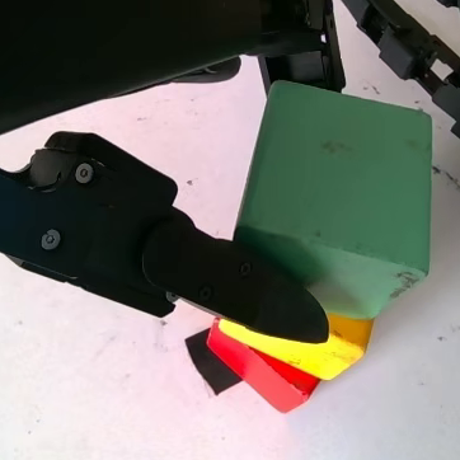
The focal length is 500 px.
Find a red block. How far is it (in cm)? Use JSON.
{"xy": [278, 383], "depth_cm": 21.2}
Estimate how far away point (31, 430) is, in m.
0.221
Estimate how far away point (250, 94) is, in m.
0.307
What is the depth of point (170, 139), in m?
0.289
